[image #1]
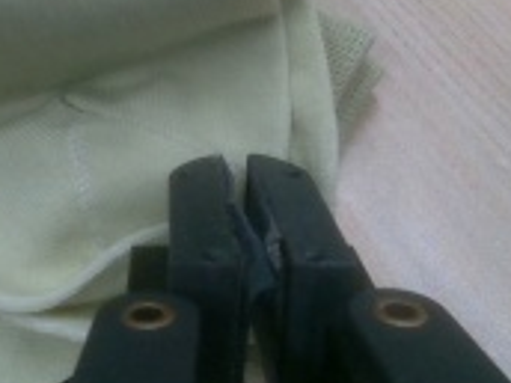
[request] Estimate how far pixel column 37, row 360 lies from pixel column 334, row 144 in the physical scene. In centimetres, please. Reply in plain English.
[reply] Just about 6.1 centimetres.
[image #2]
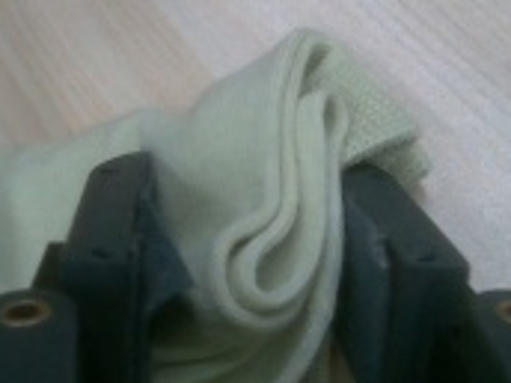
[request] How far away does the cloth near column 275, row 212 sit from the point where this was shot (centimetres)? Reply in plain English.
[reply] It's roughly 8.3 centimetres from the lens.
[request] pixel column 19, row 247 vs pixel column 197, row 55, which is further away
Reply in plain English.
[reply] Looks like pixel column 197, row 55.
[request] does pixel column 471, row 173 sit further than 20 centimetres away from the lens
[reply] No
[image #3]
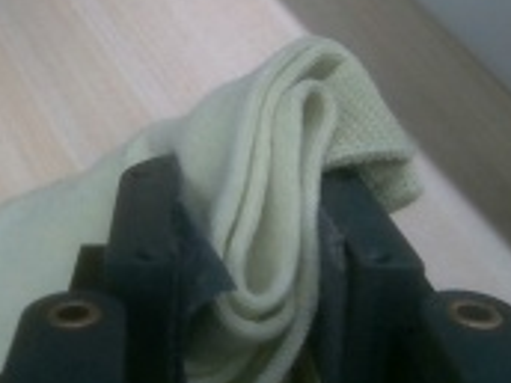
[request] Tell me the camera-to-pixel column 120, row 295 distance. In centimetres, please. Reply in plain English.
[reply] The depth is 7.0 centimetres.
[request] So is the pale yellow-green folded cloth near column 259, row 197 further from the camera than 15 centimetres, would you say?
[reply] No
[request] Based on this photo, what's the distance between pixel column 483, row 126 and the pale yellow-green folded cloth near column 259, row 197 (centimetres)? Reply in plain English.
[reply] About 13.0 centimetres apart.
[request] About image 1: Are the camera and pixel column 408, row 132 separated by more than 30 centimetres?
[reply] No
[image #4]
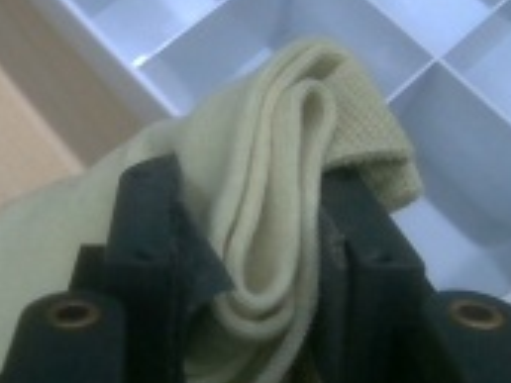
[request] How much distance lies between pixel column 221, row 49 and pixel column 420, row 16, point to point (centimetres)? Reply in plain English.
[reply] I get 8.9 centimetres.
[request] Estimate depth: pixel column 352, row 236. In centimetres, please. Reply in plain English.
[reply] The camera is 8.1 centimetres from pixel column 352, row 236.
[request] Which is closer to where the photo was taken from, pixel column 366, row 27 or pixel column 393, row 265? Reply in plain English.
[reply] Going with pixel column 393, row 265.
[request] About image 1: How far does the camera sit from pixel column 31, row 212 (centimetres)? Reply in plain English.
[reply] Close to 10.7 centimetres.
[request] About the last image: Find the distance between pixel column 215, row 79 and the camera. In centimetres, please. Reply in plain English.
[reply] It's roughly 25.5 centimetres from the lens.
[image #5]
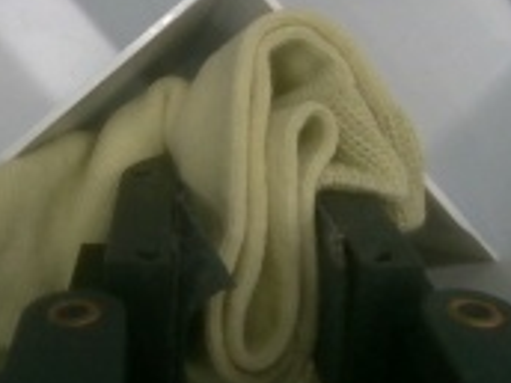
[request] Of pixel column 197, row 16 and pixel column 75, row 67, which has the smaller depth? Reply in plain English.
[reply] It's pixel column 197, row 16.
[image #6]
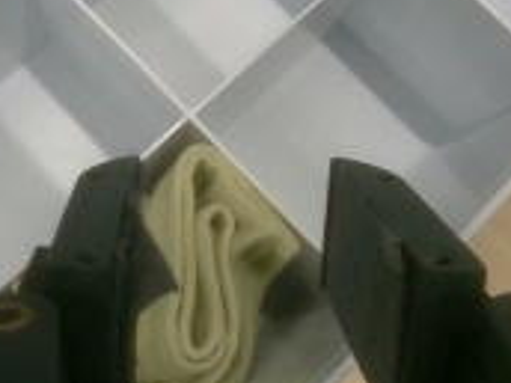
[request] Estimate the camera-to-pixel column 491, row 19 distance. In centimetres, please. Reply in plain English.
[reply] It's 17.5 centimetres away.
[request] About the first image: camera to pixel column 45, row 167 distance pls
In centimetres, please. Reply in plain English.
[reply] Looks like 10.9 centimetres.
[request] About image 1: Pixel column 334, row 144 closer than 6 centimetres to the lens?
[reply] No
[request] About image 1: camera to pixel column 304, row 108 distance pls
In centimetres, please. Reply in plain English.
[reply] It's about 11.1 centimetres away.
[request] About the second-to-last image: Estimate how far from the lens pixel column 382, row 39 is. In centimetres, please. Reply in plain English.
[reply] That's 15.4 centimetres.
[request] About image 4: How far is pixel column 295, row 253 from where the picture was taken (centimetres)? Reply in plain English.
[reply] The camera is 8.4 centimetres from pixel column 295, row 253.
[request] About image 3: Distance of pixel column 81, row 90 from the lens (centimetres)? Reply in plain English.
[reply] Maybe 20.4 centimetres.
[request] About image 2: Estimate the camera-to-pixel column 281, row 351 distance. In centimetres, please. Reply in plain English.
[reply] I'd say 8.3 centimetres.
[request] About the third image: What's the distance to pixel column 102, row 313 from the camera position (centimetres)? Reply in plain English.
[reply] Approximately 6.5 centimetres.
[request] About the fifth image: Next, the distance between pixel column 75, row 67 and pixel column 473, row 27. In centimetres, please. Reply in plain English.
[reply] Approximately 9.4 centimetres.
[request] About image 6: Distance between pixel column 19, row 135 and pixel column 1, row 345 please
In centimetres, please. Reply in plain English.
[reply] Somewhere around 15.3 centimetres.
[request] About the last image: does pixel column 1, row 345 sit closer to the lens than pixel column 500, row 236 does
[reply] Yes
